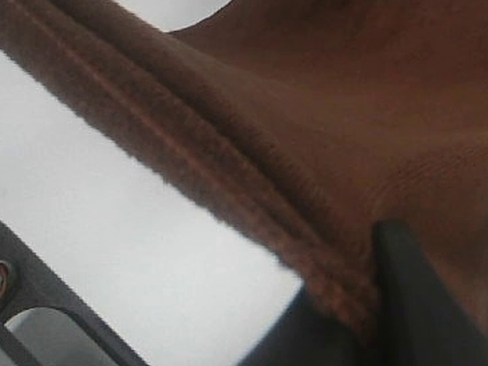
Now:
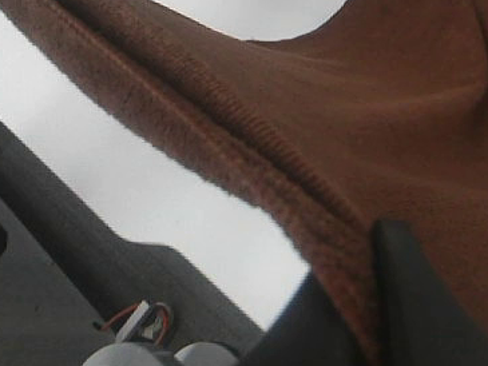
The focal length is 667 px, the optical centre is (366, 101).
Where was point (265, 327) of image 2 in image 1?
[95, 312]
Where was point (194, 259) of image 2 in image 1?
[20, 235]
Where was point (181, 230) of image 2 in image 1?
[7, 202]
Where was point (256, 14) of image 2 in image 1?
out of view
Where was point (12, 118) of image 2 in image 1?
out of view
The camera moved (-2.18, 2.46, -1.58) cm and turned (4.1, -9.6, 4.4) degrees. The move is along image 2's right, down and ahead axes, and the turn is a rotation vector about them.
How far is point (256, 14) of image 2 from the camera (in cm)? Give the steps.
Same point in image 1: out of view, so can't triangulate
Depth ≈ 61.4 cm
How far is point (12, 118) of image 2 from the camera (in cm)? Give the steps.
Same point in image 1: out of view, so can't triangulate
Depth ≈ 66.0 cm
